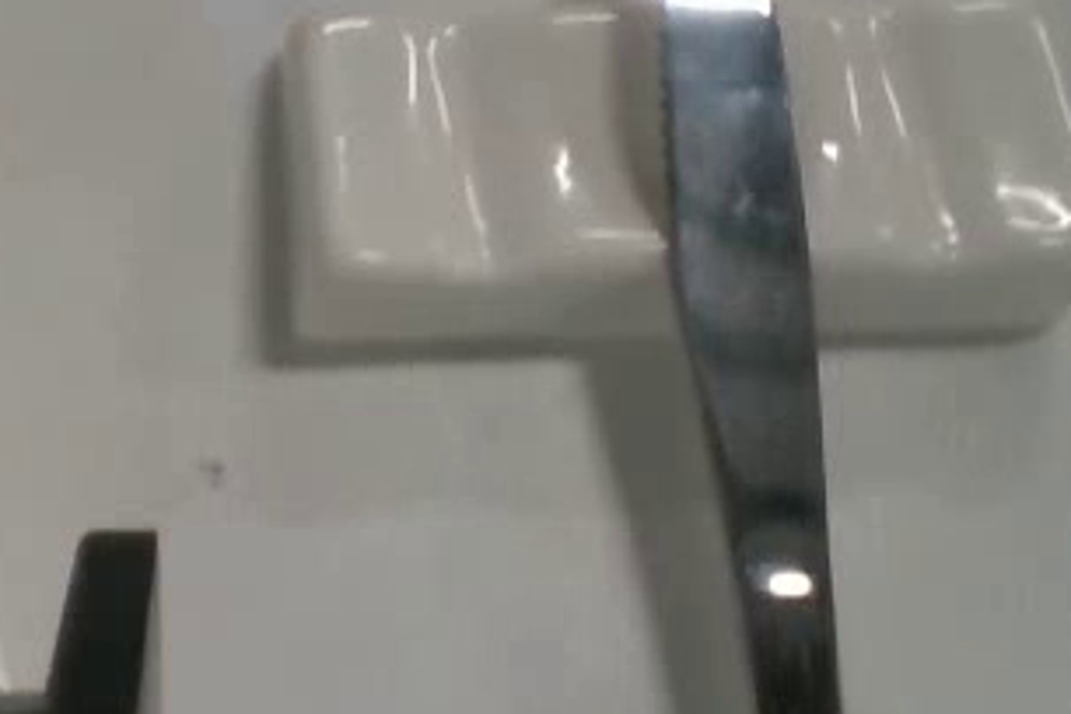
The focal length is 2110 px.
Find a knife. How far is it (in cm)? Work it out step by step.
Pixel: (729, 134)
Edges: (685, 335), (810, 321)
Size in pixels = √((810 - 685)² + (335 - 321)²) = 126 px
True size ≈ 1.5 cm
Depth = focal length × true size / size in pixels = 2110 × 1.5 / 126 = 25.1 cm
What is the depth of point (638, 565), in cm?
25.8
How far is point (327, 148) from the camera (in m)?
0.256
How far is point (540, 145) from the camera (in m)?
0.258
